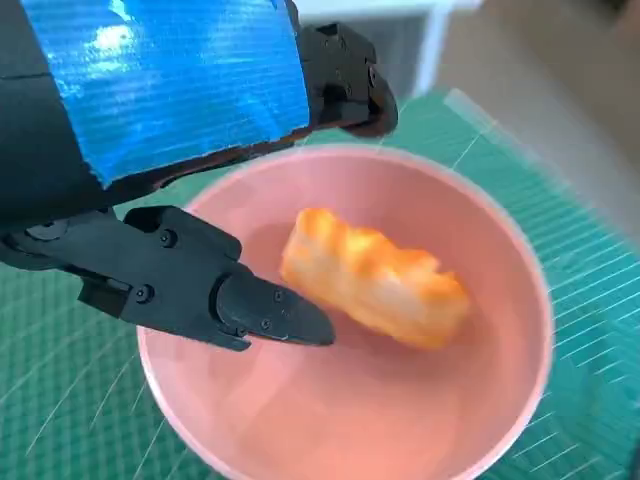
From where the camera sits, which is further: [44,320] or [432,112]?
[432,112]

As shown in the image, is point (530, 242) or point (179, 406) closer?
point (179, 406)

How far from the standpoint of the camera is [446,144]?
44.6 cm

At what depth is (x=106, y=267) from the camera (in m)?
0.076

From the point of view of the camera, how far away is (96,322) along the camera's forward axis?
0.953 feet

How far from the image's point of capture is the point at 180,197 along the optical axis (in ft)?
1.237

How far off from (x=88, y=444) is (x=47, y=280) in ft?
0.473

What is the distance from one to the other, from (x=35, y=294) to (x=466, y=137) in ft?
1.487

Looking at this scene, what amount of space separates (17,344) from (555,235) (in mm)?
445

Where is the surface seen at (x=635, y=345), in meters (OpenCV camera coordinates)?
(0.231, 0.075, 0.284)

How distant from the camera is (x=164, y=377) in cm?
16.9

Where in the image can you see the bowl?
(500,401)

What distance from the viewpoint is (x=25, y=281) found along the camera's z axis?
1.026ft

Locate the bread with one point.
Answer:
(375, 279)

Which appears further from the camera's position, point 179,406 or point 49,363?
point 49,363

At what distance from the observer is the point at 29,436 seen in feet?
0.782

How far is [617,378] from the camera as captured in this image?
0.877ft

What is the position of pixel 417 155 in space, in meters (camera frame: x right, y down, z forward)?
(0.109, -0.096, 0.432)

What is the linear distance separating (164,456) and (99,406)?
57 millimetres
